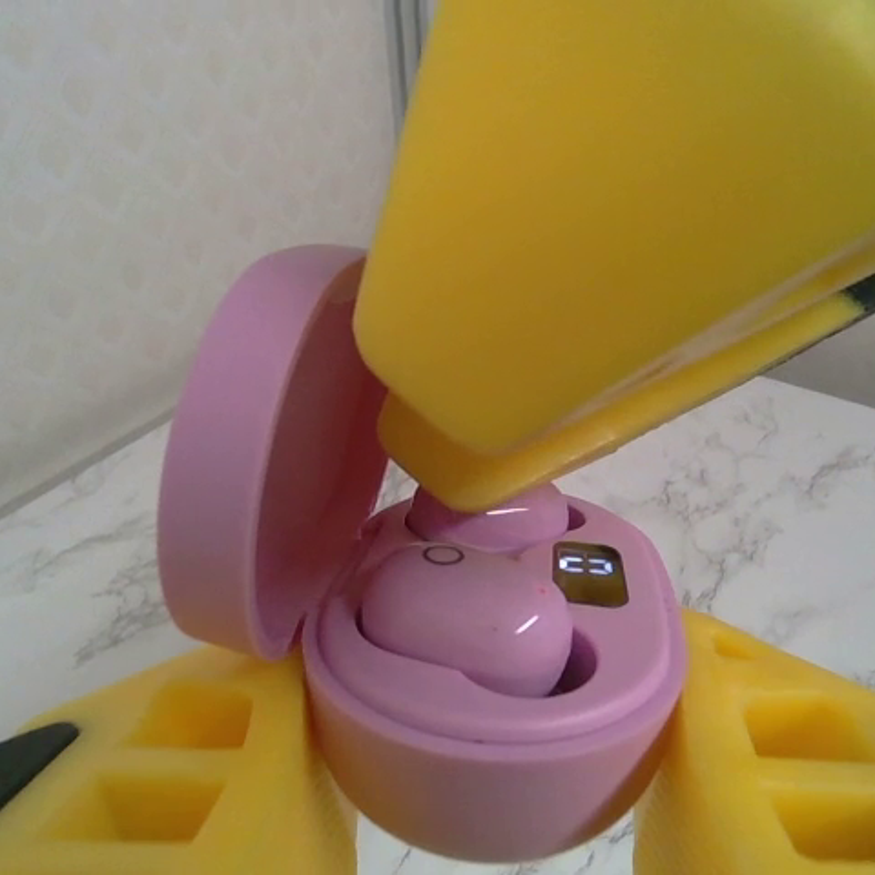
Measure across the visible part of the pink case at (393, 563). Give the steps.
Actual span ≈ 5.5 cm
Opposite edges: (195, 364), (631, 802)
Span in the image = √((631 - 195)² + (802 - 364)²) = 618 px
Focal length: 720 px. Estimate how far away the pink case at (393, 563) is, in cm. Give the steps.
Distance = focal length · actual span / span in the image = 720 · 5.5 / 618 = 6.4 cm
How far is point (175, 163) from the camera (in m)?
0.603
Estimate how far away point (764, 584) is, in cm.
48.3
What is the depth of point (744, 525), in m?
0.530
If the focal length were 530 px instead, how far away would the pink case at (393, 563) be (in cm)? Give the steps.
Distance = focal length · actual span / span in the image = 530 · 5.5 / 618 = 4.7 cm
